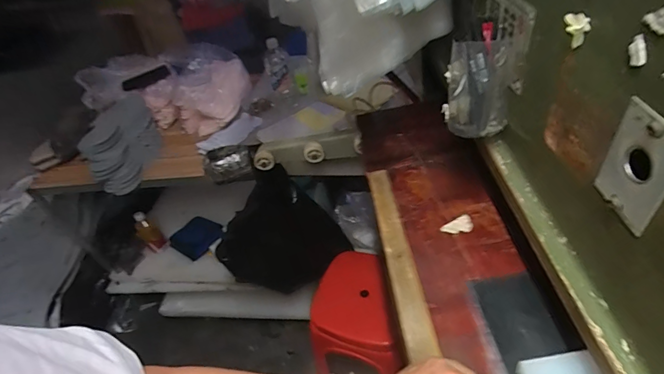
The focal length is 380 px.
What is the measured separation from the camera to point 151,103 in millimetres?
1193

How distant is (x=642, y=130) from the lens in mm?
272

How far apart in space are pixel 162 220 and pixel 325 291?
81.6cm

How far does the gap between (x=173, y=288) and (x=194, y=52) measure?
0.84 m

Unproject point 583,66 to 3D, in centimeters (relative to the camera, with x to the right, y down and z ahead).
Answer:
(21.6, -10.4, 32.8)

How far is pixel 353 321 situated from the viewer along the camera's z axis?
1008mm

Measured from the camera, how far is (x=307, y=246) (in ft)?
3.46

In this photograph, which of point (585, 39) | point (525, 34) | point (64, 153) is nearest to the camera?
point (585, 39)

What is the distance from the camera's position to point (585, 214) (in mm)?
363

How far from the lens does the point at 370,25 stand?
50.2 cm

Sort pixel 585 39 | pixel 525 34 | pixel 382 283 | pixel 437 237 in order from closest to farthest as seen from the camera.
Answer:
pixel 585 39, pixel 525 34, pixel 437 237, pixel 382 283

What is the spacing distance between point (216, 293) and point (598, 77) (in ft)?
4.35

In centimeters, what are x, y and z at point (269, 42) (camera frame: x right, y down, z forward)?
(-19.0, -44.3, 116.8)

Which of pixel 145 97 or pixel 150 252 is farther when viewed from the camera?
pixel 150 252

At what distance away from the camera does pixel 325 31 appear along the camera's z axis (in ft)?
1.62

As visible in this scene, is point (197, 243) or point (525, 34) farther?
point (197, 243)

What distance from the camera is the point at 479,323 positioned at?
44.8 cm

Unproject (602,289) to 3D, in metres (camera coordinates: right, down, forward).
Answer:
(0.252, 0.095, 0.356)

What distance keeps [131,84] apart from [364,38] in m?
0.96

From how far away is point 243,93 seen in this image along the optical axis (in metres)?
1.22

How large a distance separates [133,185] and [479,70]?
3.021ft

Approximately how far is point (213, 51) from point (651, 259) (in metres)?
1.32

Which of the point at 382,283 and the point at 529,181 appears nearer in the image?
the point at 529,181
